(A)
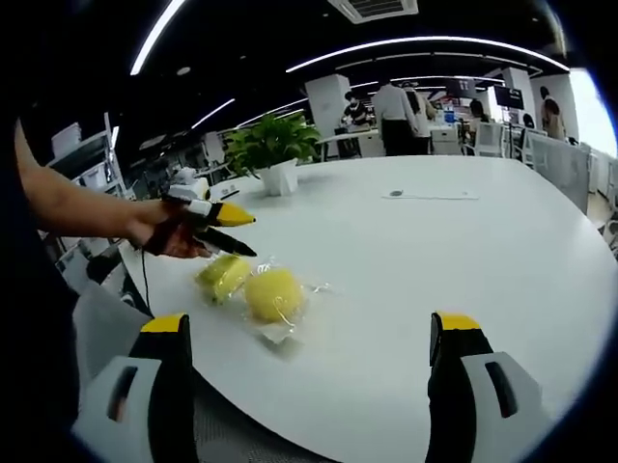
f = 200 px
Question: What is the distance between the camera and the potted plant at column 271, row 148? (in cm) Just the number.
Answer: 67.5

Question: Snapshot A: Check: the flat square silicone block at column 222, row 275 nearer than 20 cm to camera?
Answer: no

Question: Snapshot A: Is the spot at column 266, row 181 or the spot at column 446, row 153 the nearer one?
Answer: spot at column 266, row 181

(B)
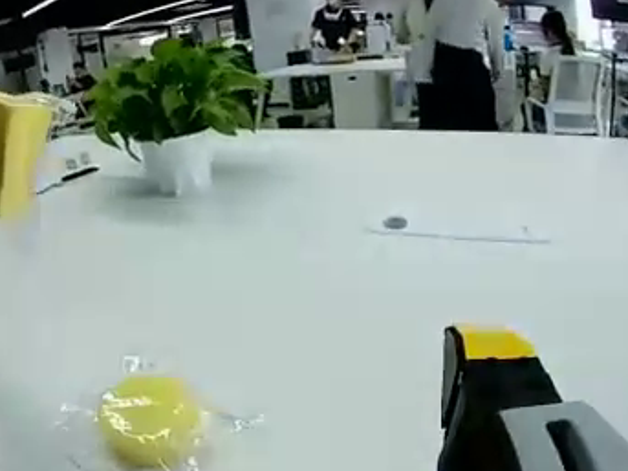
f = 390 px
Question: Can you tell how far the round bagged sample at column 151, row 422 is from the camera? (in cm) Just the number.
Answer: 24.9

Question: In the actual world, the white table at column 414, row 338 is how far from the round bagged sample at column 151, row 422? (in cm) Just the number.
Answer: 25.9

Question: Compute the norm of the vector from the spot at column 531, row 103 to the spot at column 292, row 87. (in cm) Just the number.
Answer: 260.5

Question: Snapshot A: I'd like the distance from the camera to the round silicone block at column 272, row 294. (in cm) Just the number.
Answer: 25.9

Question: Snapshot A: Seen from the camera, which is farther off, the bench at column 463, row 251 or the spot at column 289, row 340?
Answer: bench at column 463, row 251

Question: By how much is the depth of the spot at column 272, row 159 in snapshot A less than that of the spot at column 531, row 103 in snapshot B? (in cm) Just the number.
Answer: 160.6

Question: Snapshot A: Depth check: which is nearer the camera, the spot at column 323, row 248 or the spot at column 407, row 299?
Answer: spot at column 407, row 299

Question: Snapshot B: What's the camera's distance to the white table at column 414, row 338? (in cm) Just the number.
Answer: 38.3

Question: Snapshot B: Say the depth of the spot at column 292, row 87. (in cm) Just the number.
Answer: 401.6

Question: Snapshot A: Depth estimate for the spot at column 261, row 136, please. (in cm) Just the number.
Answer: 67.0

